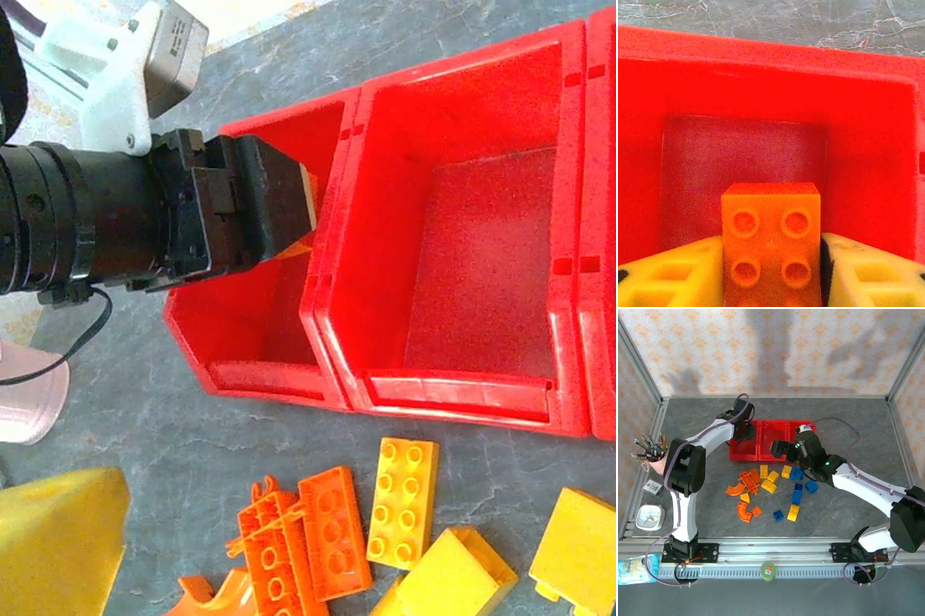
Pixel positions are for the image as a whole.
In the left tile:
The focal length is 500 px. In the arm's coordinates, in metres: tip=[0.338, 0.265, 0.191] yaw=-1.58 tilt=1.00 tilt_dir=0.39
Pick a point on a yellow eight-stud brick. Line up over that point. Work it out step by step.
Yellow eight-stud brick: at (403, 501)
Where the gripper would land: (565, 514)
Offset right in the picture ~ -0.086 m
Offset up in the picture ~ 0.010 m
Picture right, in the arm's axes = (cos(yaw), sin(yaw)) = (cos(-1.58), sin(-1.58)) = (-0.009, -1.000)
Picture up, in the arm's axes = (-sin(yaw), cos(yaw)) = (1.000, -0.009)
Move = offset right * picture right + offset up * picture up = -0.086 * (-0.009, -1.000) + 0.010 * (1.000, -0.009) = (0.011, 0.086) m
New position = tip + move = (0.338, 0.265) + (0.011, 0.086) = (0.349, 0.351) m
Length of the move = sqrt(0.011**2 + 0.086**2) = 0.087 m
Already lined up (within 0.02 m)? 0.087 >= 0.02, so no
